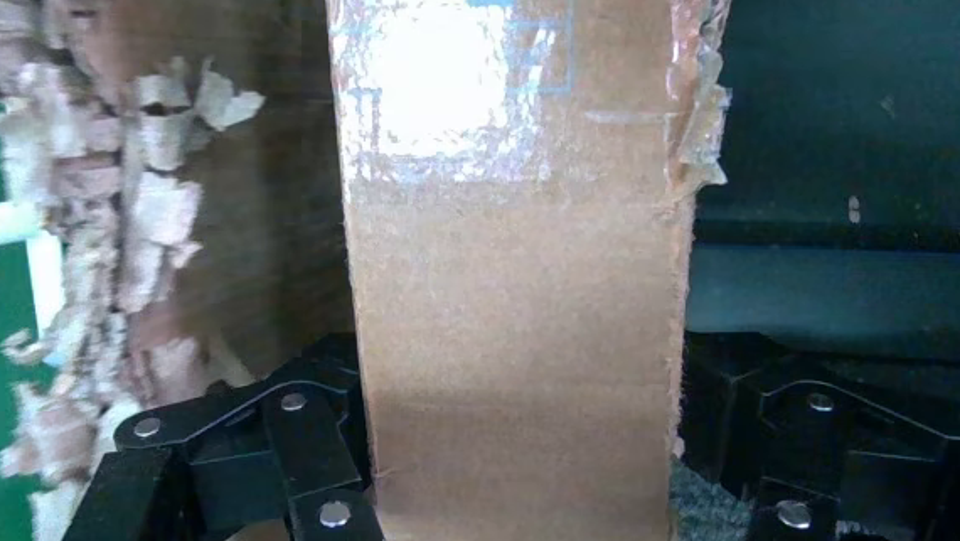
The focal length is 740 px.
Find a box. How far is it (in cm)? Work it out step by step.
Pixel: (521, 260)
Endpoints: (349, 250), (687, 250)
Size in the image = 687 - 349 = 338 px
Actual size ≈ 5.4 cm
Depth = focal length × actual size / size in the image = 740 × 5.4 / 338 = 11.8 cm
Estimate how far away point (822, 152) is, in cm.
28.6
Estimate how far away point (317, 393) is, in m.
0.126
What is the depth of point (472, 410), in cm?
12.5
